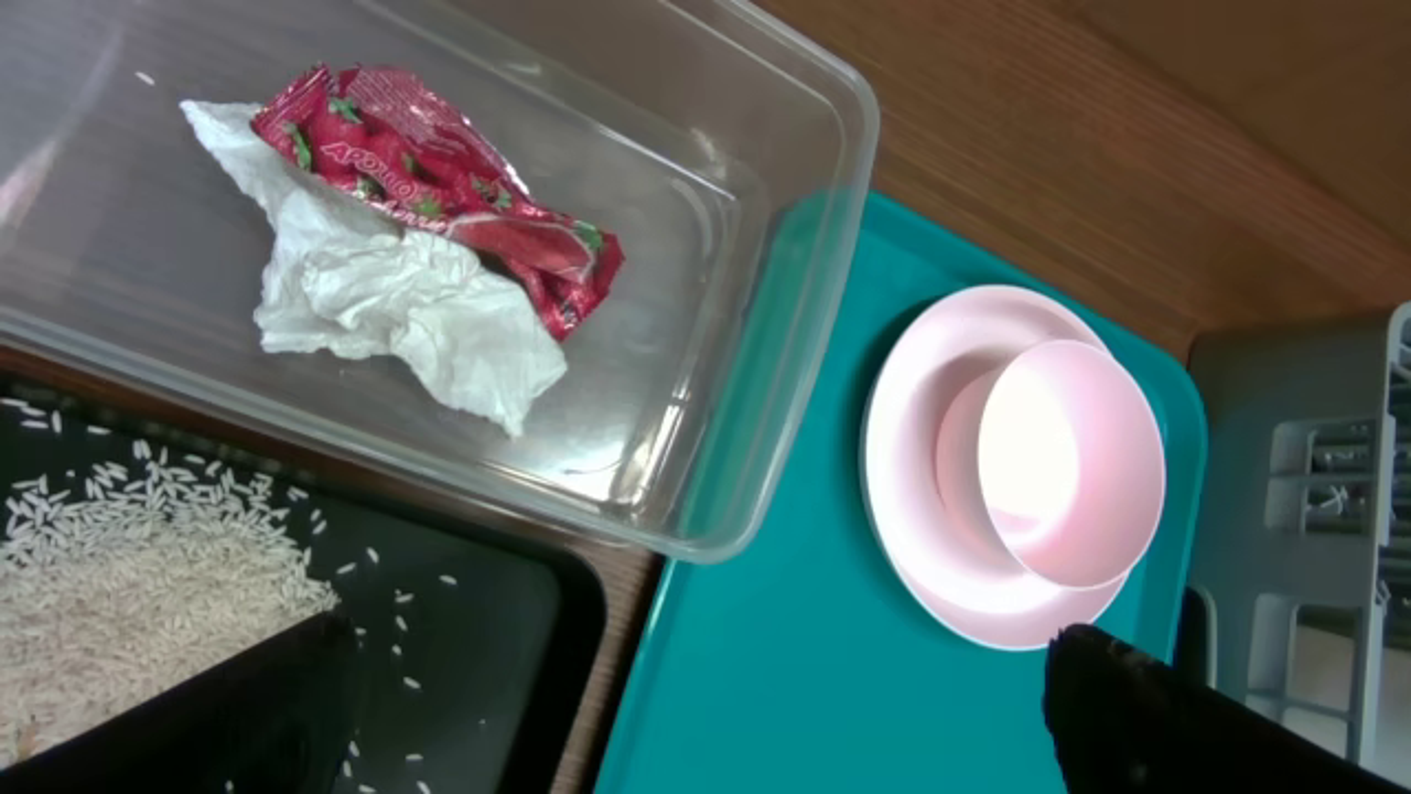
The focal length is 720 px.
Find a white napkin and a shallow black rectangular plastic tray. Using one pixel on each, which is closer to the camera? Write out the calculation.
White napkin: pixel (380, 290), depth ≈ 25.6 cm
Shallow black rectangular plastic tray: pixel (497, 642), depth ≈ 29.1 cm
Depths: 25.6 < 29.1
Closer to the camera: white napkin
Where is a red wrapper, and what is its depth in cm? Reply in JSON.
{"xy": [356, 122], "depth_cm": 25.2}
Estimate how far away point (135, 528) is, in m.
0.250
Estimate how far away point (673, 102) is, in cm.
31.5
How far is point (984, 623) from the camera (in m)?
0.366
